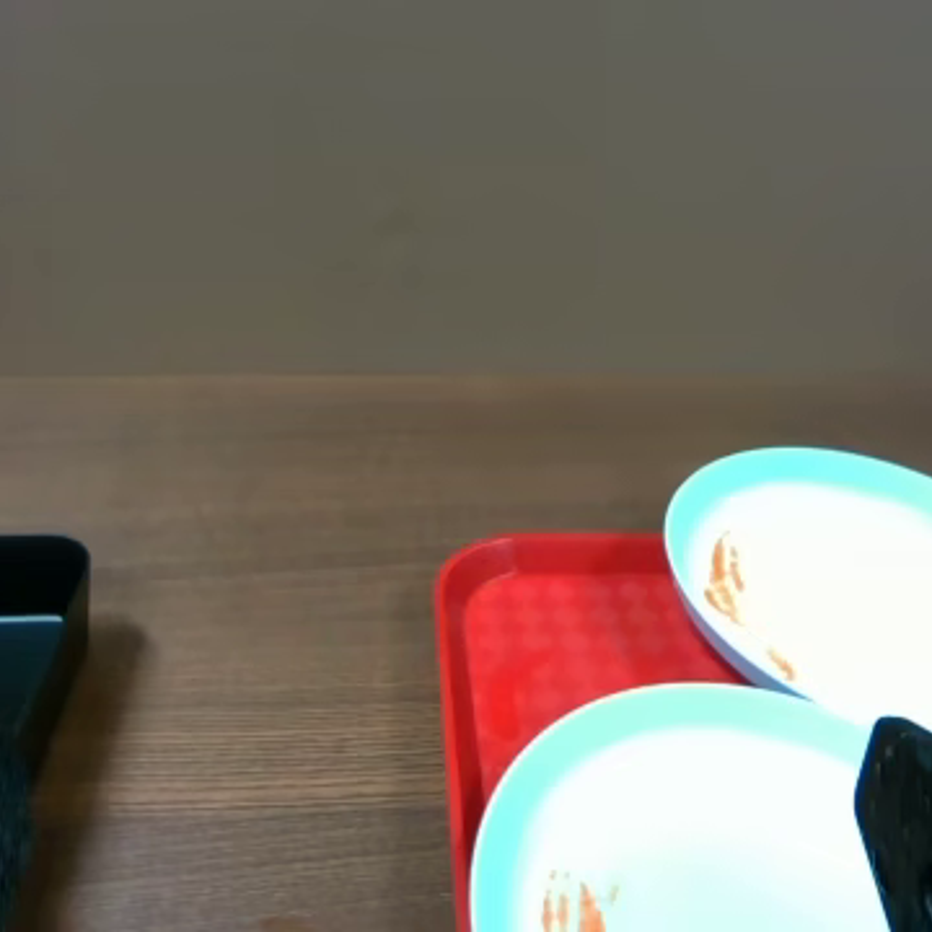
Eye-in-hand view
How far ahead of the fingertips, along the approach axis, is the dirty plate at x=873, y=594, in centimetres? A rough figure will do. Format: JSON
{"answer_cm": 27}
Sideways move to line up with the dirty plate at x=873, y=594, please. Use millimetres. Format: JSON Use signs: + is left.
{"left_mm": -208}
